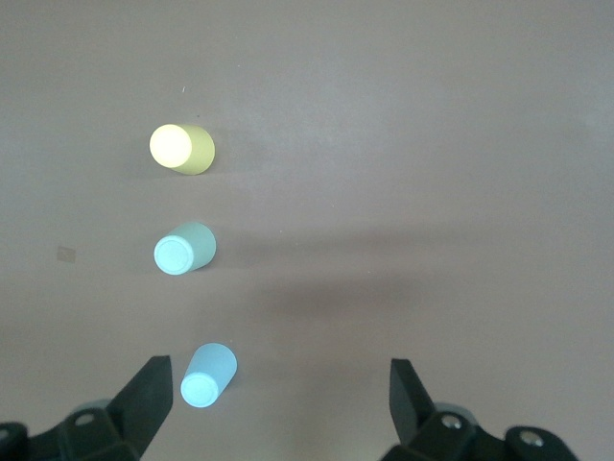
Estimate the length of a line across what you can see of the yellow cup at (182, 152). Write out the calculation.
Physical size: about 6.6 cm
Opposite edges: (182, 124), (182, 173)
Apparent size = 173 - 124 = 49 px
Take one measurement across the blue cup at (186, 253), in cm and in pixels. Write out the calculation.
Physical size: about 6.5 cm
Opposite edges: (174, 228), (194, 269)
Apparent size = sqrt((194 - 174)^2 + (269 - 228)^2) = 46 px
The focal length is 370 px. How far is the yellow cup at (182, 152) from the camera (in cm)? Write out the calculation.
Depth = focal length * physical size / apparent size = 370 * 6.6 / 49 = 49.8 cm
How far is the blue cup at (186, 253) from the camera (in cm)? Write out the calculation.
Depth = focal length * physical size / apparent size = 370 * 6.5 / 46 = 52.3 cm
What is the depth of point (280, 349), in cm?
61.7
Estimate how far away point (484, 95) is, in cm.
55.0
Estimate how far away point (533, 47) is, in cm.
53.8
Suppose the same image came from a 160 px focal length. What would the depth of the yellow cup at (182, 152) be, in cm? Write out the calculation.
Depth = focal length * physical size / apparent size = 160 * 6.6 / 49 = 21.6 cm
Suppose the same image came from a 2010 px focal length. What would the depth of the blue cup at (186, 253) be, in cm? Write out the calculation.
Depth = focal length * physical size / apparent size = 2010 * 6.5 / 46 = 284.0 cm
